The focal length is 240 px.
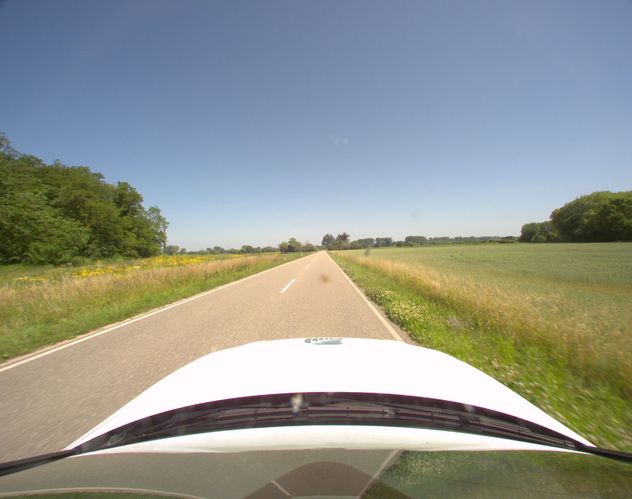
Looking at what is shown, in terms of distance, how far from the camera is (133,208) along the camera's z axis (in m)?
59.5

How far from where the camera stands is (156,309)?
6.56 meters

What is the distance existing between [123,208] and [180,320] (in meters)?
67.8

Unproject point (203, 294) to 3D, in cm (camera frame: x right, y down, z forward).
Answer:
(-424, 167, 856)

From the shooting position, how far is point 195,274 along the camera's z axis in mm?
13326

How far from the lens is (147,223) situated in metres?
59.9

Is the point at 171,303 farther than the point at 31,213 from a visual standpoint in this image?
No

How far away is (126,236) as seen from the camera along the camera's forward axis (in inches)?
2278

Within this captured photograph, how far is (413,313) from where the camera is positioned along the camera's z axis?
191 inches

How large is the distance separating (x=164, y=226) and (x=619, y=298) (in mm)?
85632

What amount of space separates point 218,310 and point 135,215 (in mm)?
68700

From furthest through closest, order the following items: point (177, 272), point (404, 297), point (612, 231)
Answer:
1. point (612, 231)
2. point (177, 272)
3. point (404, 297)

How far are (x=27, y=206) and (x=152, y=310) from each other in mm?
41366

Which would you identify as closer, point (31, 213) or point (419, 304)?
point (419, 304)

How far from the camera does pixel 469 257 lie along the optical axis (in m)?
31.5

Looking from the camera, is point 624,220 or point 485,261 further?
point 624,220

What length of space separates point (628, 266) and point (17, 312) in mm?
30859

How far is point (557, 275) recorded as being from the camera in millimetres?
14916

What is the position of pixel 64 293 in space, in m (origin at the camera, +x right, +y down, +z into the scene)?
(-8.27, 1.47, 7.65)

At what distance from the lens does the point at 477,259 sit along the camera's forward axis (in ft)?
92.8

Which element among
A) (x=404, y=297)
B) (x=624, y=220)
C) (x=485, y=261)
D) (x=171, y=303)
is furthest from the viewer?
(x=624, y=220)

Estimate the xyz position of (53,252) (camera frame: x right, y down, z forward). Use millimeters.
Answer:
(-37966, 644, 33563)

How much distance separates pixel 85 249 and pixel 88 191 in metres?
10.7
